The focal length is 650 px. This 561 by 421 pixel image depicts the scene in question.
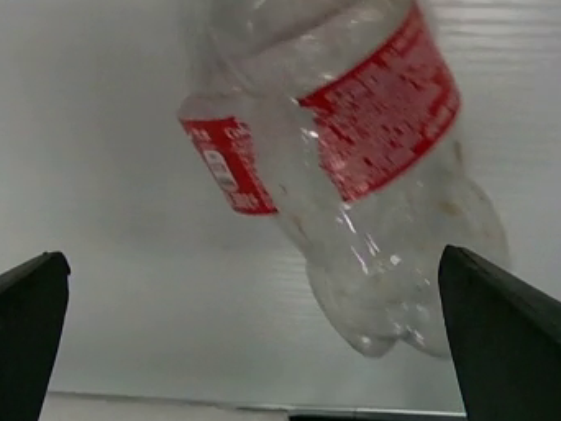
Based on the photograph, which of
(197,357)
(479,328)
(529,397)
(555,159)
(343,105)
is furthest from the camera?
(197,357)

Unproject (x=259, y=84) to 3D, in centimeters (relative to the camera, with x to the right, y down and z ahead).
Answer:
(-0.5, -3.0, 15.3)

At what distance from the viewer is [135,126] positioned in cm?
22.6

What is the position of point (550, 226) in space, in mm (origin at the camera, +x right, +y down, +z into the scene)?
(103, 6, 248)

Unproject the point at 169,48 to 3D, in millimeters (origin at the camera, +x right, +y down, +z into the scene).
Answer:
(-35, -52, 204)

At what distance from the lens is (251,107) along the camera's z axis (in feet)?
0.513

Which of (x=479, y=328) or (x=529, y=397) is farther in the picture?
(x=479, y=328)

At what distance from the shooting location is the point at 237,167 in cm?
16.9

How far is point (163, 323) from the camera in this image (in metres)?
0.300

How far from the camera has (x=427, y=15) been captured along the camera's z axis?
0.192 meters

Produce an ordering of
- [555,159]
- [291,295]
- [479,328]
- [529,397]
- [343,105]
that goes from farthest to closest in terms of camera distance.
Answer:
[291,295] → [555,159] → [343,105] → [479,328] → [529,397]

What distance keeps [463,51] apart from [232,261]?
0.125 m

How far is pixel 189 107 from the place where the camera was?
17.3 cm

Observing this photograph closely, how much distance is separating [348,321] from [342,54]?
8.6 centimetres

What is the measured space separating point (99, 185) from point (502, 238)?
0.156 m

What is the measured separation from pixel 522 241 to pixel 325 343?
0.101 meters

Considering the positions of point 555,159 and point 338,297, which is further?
point 555,159

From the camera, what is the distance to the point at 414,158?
0.158 m

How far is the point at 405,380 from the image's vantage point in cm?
32.1

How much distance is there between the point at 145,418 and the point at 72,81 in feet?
0.696

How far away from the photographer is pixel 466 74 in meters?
0.205
